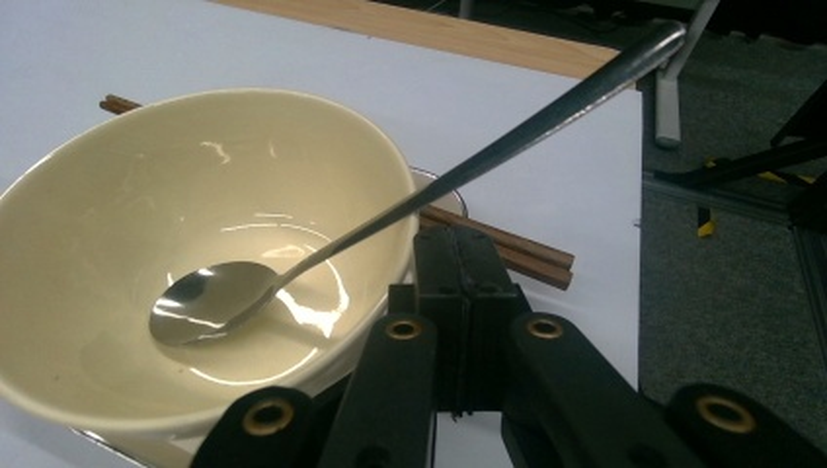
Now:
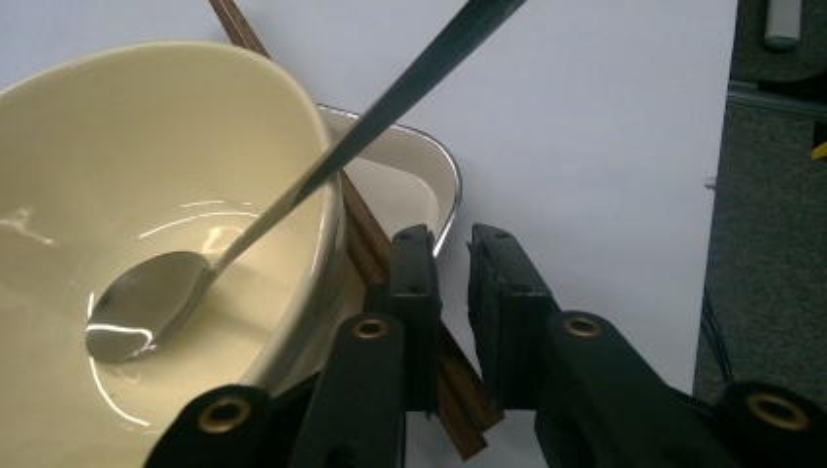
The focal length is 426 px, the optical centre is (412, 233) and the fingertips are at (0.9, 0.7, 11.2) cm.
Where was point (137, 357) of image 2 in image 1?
[194, 343]
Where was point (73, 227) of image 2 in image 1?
[150, 227]
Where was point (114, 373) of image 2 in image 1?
[172, 353]
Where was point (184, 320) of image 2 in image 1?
[247, 315]
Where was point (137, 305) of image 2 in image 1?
[201, 298]
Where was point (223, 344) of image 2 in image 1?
[273, 344]
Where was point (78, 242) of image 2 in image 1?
[152, 240]
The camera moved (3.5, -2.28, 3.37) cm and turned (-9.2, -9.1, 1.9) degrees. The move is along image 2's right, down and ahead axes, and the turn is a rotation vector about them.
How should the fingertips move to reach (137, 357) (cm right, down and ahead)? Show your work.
Match in image 1: (194, 343)
Lens distortion: small
Without the rotation = (194, 343) rotated by (9.2, 9.1, -1.9) degrees = (281, 273)
Shift in x = 281 - 137 = 144 px
Pixels from centre = 281 - 412 = -131 px
Depth = (focal length * move right - pixels from centre * move ahead) / shift = (426 * 3.5 - (-131) * 3.37) / 144 = (1491 - (-441.47)) / 144 = 1932.47 / 144 = 13.4 cm
Right of the camera ~ -8.8 cm
Down from the camera ~ 4.0 cm
From the fingertips = (right, down, depth) - fingertips = (-8.8, 4.0, 13.4) - (0.9, 0.7, 11.2) = (-9.7, 3.3, 2.2) cm
Would the fingertips close on that exact spot? no
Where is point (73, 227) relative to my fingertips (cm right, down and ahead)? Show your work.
Match in image 1: (150, 227)
Lens distortion: small
Without the rotation = (150, 227) rotated by (9.2, 9.1, -1.9) degrees = (232, 168)
Shift in x = 232 - 73 = 159 px
Pixels from centre = 232 - 412 = -180 px
Depth = (focal length * move right - pixels from centre * move ahead) / shift = (426 * 3.5 - (-180) * 3.37) / 159 = (1491 - (-606.6)) / 159 = 2097.6 / 159 = 13.2 cm
Right of the camera ~ -10.7 cm
Down from the camera ~ -0.2 cm
From the fingertips = (right, down, depth) - fingertips = (-10.7, -0.2, 13.2) - (0.9, 0.7, 11.2) = (-11.6, -0.9, 2.0) cm
Would the fingertips close on that exact spot? no
